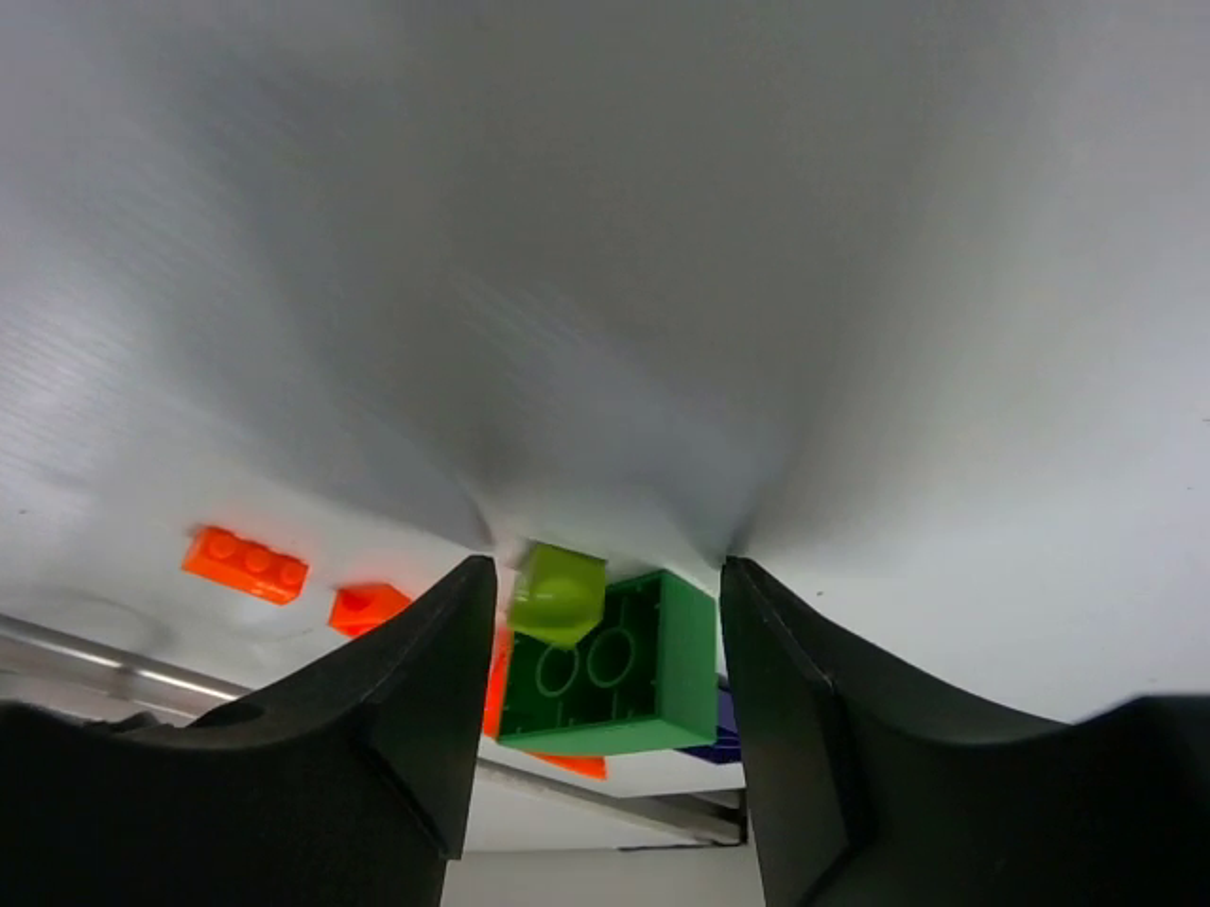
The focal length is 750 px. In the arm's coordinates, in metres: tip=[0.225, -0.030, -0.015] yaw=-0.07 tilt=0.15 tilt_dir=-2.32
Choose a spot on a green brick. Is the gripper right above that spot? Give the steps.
Green brick: pixel (556, 605)
Spot straight below the gripper: (604, 570)
Gap right in the image ≈ -0.009 m
Gap up in the image ≈ -0.002 m
Image right, in the arm's axes = (cos(yaw), sin(yaw)) = (cos(-0.07), sin(-0.07)) = (0.998, -0.070)
Image up, in the arm's axes = (-sin(yaw), cos(yaw)) = (0.070, 0.998)
Move = gap right · image right + gap up · image up = -0.009 · (0.998, -0.070) + (-0.002) · (0.070, 0.998) = (-0.009, -0.001) m
Target = tip + move = (0.225, -0.030) + (-0.009, -0.001) = (0.216, -0.031) m
Length of the move = √((-0.009)² + (-0.001)²) = 0.009 m
Lined up (within 0.02 m)? 0.009 < 0.02, so yes
